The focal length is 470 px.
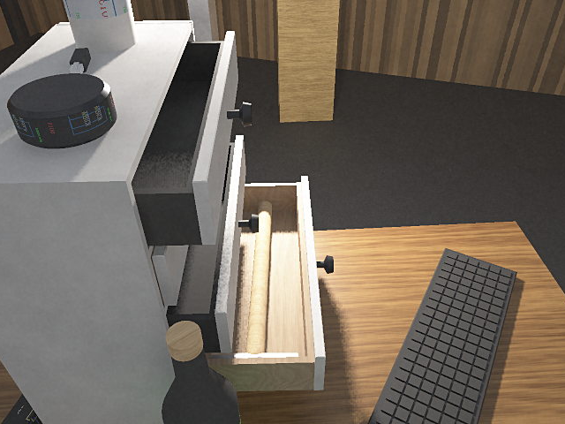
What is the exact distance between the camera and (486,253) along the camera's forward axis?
90.5 centimetres

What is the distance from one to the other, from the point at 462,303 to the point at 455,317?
3.3 cm

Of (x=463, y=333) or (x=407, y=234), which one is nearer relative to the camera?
(x=463, y=333)

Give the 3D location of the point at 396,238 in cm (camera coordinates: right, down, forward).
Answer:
(22.7, 5.4, 94.1)

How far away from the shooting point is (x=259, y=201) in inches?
33.47

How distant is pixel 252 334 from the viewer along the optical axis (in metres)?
0.625

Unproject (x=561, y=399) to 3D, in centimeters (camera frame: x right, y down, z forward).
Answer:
(39.8, 26.8, 67.4)

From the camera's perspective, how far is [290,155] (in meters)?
2.805

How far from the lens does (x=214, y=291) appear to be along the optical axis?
531 millimetres

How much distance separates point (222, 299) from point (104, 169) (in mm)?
194

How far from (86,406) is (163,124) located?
0.359 m

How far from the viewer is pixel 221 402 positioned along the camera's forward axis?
456mm

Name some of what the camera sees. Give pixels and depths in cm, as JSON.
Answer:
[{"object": "plug", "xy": [79, 60], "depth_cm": 52.6}, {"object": "keyboard", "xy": [448, 345], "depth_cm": 73.1}, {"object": "can", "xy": [63, 110], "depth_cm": 38.9}]

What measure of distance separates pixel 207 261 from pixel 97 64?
11.02 inches

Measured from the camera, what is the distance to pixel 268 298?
70.4 cm

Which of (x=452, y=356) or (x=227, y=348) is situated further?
(x=452, y=356)

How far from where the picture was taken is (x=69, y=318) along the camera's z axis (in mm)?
473

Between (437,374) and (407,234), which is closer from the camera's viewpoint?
(437,374)
